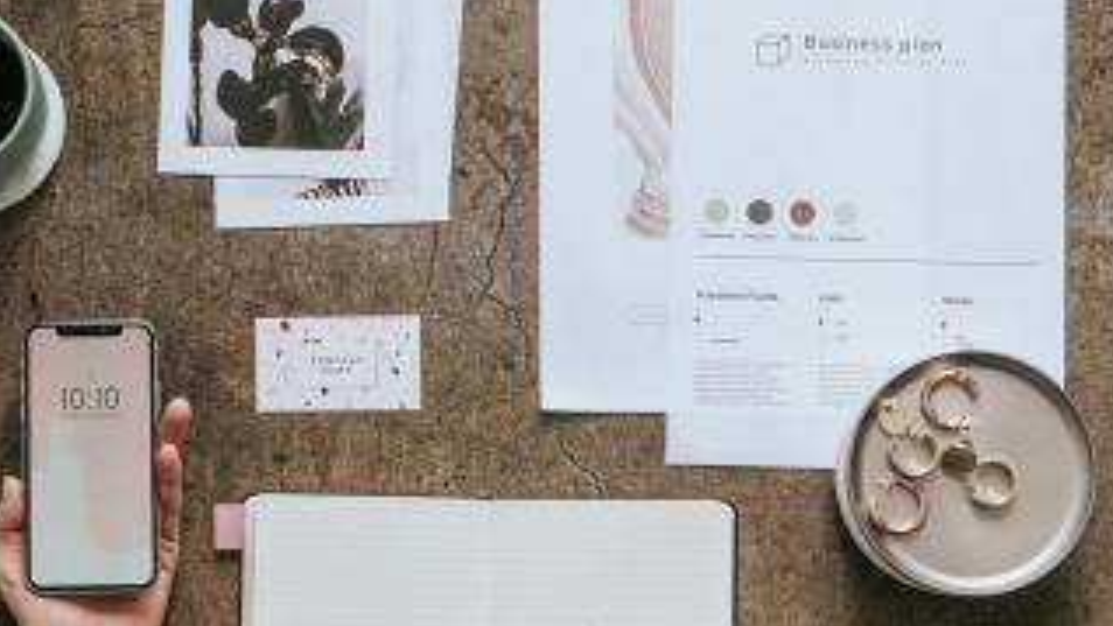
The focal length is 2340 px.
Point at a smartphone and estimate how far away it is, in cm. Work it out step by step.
Location: (92, 456)
Edge pixels: (89, 589), (92, 319)
Span in the image = √((92 - 89)² + (589 - 319)²) = 270 px
Actual span ≈ 14.4 cm
Distance from the camera = focal length · actual span / span in the image = 2340 · 14.4 / 270 = 124.8 cm
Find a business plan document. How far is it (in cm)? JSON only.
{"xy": [859, 173], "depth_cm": 128.6}
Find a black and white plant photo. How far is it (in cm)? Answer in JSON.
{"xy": [278, 15], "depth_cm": 129.0}
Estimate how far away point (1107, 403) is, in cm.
128.8
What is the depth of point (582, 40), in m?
1.29
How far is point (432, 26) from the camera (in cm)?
129.0
